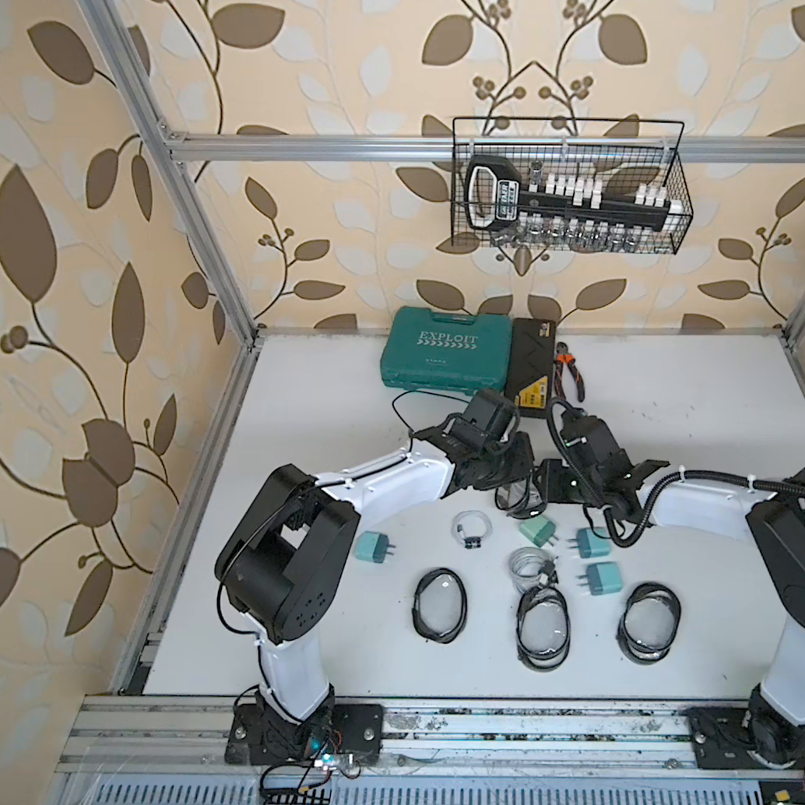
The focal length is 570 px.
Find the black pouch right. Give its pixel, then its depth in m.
(645, 630), 0.834 m
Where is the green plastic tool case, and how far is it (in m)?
(423, 346), 1.142 m
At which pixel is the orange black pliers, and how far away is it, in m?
(563, 357), 1.173 m
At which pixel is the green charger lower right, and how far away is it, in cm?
(603, 578), 87.5 cm
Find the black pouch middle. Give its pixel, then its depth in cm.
(544, 609), 86.2 cm
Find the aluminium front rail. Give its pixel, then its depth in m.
(543, 734), 0.769 m
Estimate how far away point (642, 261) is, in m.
1.127
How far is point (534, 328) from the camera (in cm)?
120.9
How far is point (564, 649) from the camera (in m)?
0.816
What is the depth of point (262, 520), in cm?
50.6
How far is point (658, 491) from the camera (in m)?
0.651
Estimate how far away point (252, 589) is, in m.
0.493
